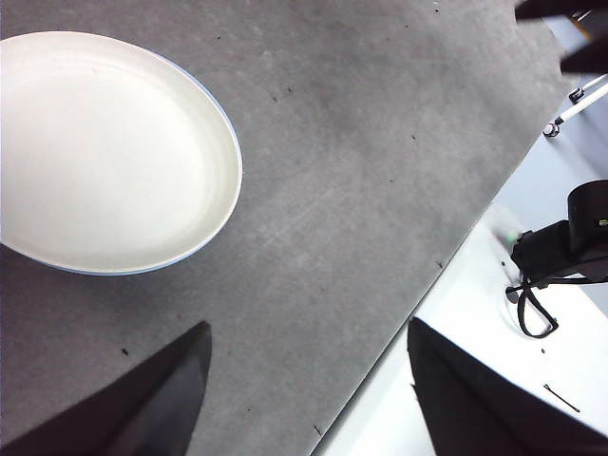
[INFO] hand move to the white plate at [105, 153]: left 0.155 metres, up 0.010 metres and forward 0.220 metres
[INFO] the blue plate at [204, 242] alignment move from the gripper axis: left 0.076 metres and down 0.044 metres
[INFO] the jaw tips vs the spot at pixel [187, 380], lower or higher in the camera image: higher
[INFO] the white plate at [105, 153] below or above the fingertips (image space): above
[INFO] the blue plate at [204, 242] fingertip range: 0.195 metres
